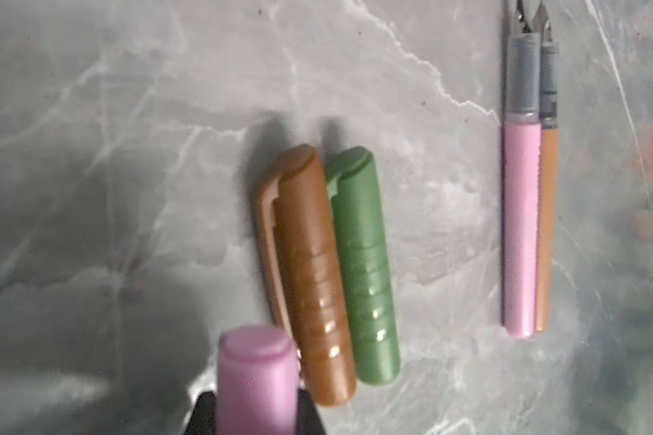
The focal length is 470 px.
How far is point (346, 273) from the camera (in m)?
0.116
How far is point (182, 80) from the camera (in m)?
0.094
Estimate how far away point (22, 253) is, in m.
0.078
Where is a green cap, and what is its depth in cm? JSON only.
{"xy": [350, 173], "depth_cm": 11.2}
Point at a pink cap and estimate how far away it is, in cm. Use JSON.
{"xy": [255, 365], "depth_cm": 7.2}
